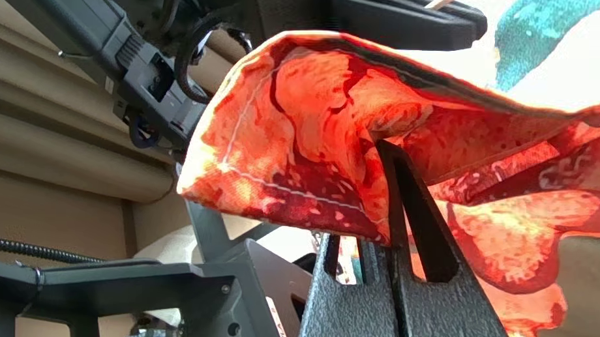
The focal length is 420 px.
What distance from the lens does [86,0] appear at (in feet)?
1.372

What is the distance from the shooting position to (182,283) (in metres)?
0.265

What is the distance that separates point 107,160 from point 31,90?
45.9 centimetres

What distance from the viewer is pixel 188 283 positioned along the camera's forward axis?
26.7 centimetres

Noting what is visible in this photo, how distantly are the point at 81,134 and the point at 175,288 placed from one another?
1.547 metres

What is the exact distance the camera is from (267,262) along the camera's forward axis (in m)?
0.326

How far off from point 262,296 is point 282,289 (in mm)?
41

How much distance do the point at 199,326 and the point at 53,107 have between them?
4.589ft

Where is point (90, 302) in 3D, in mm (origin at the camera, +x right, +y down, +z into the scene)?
(-113, 73, 238)

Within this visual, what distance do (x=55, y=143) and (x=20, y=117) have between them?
0.488ft

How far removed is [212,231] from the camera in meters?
0.630

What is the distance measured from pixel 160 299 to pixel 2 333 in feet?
0.265

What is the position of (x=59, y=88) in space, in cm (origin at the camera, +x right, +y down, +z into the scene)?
(-74.2, -24.9, 137.3)

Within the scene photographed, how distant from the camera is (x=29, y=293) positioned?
8.31 inches

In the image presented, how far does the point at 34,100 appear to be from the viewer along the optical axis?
1.375 meters

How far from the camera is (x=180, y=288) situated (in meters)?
0.267

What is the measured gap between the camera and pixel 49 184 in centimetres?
173.5

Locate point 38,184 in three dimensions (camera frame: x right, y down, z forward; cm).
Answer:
(-99.5, 6.0, 169.5)
